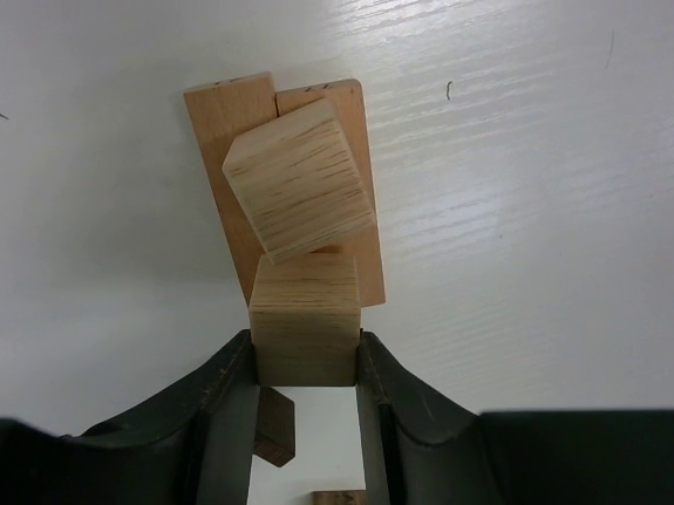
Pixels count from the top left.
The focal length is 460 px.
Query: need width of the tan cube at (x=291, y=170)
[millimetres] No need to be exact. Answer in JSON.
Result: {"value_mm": 29}
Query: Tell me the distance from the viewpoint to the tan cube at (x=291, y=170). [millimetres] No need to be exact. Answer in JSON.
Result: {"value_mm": 109}
